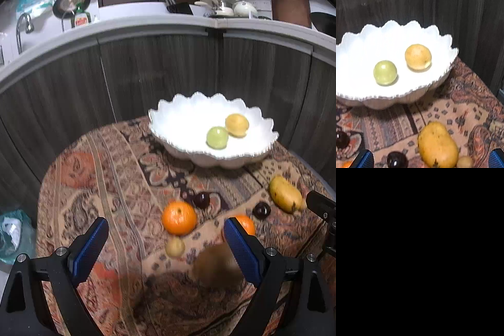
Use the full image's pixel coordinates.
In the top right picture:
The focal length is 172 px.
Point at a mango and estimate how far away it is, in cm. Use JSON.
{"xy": [437, 146], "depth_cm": 20.9}
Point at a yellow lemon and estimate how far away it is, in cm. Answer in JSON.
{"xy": [418, 57], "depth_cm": 32.5}
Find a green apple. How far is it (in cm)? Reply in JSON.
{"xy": [385, 73], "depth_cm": 30.8}
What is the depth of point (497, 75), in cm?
41.8
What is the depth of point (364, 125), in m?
0.271
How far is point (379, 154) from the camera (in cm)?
23.7
